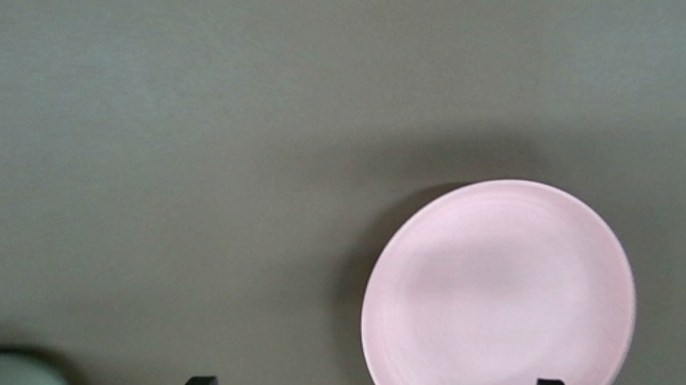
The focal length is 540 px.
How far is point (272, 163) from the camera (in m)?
0.35
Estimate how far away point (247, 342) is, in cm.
36.9
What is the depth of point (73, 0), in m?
0.32
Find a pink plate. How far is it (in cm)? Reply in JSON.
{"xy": [498, 291], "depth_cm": 39.8}
